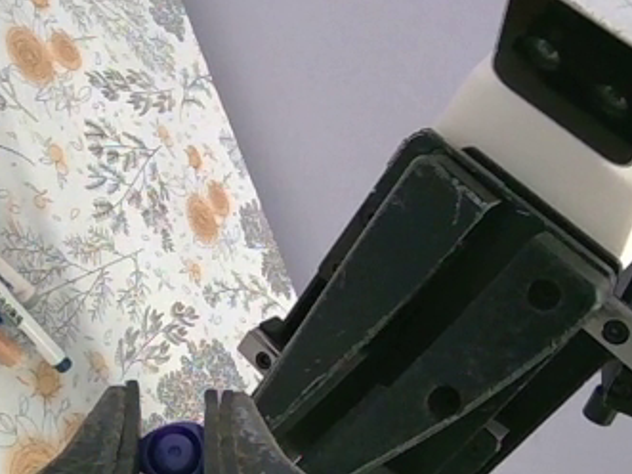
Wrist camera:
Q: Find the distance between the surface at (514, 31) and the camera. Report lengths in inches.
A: Roughly 7.8 in
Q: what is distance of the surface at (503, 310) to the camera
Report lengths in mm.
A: Roughly 195 mm
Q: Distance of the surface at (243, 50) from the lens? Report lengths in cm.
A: Roughly 74.1 cm
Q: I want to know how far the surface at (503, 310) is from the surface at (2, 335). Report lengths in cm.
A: Roughly 27.3 cm
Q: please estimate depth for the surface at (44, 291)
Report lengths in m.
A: Roughly 0.436 m
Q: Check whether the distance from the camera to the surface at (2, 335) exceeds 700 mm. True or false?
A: False
